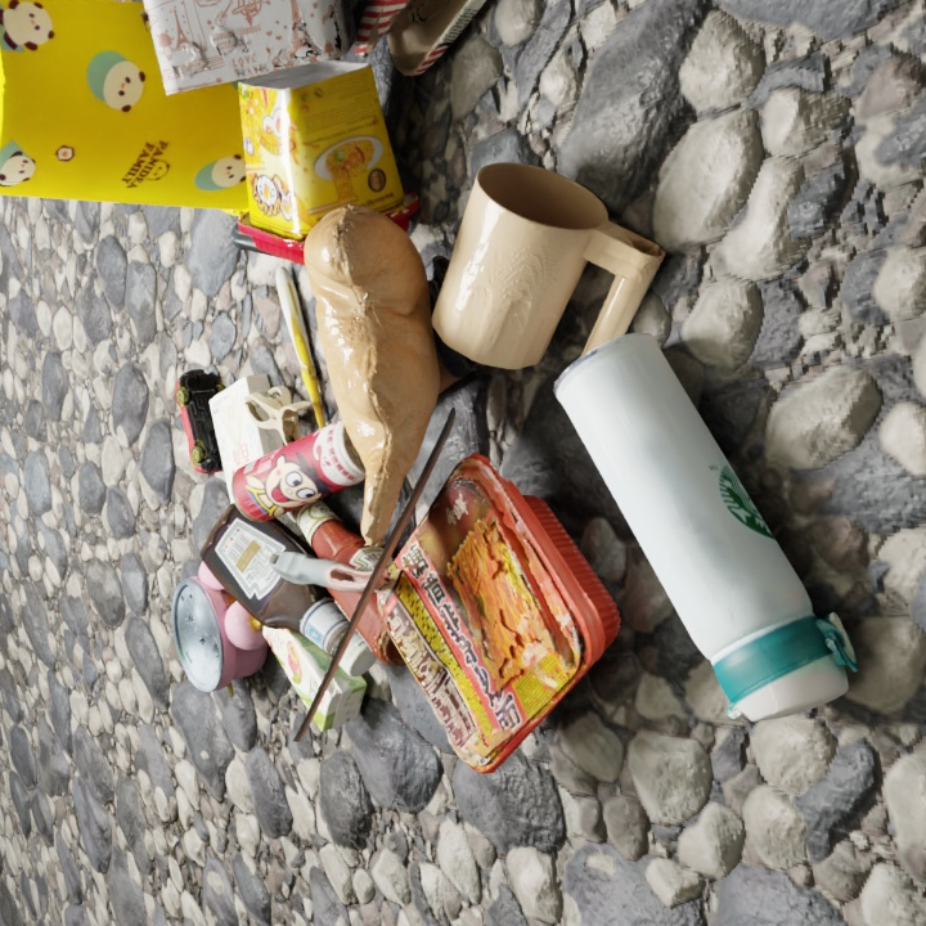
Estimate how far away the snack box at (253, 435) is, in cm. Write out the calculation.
Edge pixels: (220, 460), (308, 404)
Actual size ~ 10.0 cm
Size in the image = sqrt((308 - 220)**2 + (460 - 404)**2) = 104 px
Focal length ~ 1180 px
Distance from the camera = focal length * actual size / size in the image = 1180 * 10.0 / 104 = 113.5 cm
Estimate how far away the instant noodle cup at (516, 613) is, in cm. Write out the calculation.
Edge pixels: (559, 521), (415, 680)
Actual size ~ 14.6 cm
Size in the image = sqrt((559 - 415)**2 + (680 - 521)**2) = 215 px
Distance from the camera = focal length * actual size / size in the image = 1180 * 14.6 / 215 = 80.1 cm
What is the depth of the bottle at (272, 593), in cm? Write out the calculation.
Edge pixels: (218, 520), (367, 670)
Actual size ~ 18.6 cm
Size in the image = sqrt((367 - 218)**2 + (670 - 520)**2) = 211 px
Distance from the camera = focal length * actual size / size in the image = 1180 * 18.6 / 211 = 104.0 cm
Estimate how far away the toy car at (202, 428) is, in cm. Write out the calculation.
Edge pixels: (200, 368), (198, 473)
Actual size ~ 10.4 cm
Size in the image = sqrt((200 - 198)**2 + (473 - 368)**2) = 105 px
Distance from the camera = focal length * actual size / size in the image = 1180 * 10.4 / 105 = 116.9 cm
